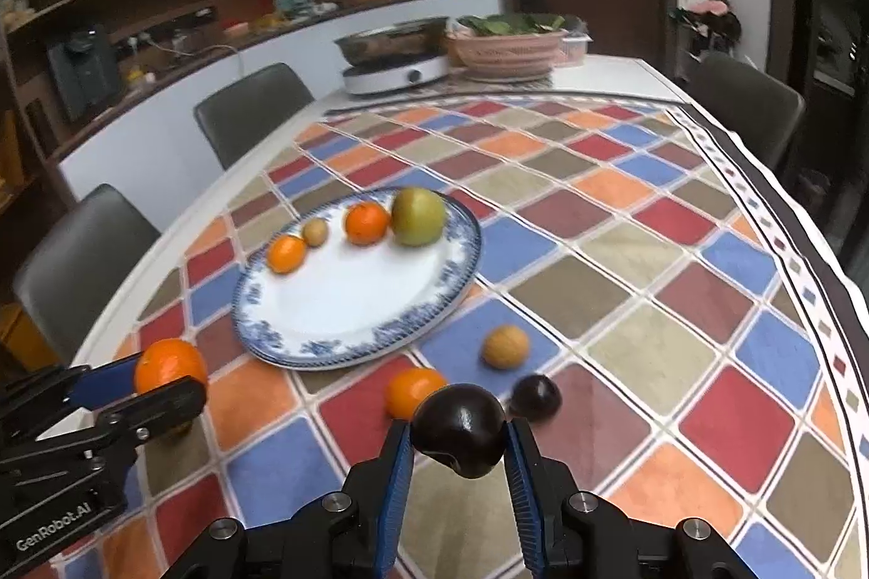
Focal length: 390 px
comparing the small tan fruit seen at [506, 345] and the green fruit seen at [416, 215], the one that's actually smaller is the small tan fruit.
Horizontally in the image, the small tan fruit seen at [506, 345] is, relative to the small orange seen at [367, 221], to the right.
The answer for where the small tan fruit seen at [506, 345] is vertically in the image relative to the green fruit seen at [416, 215] is down.
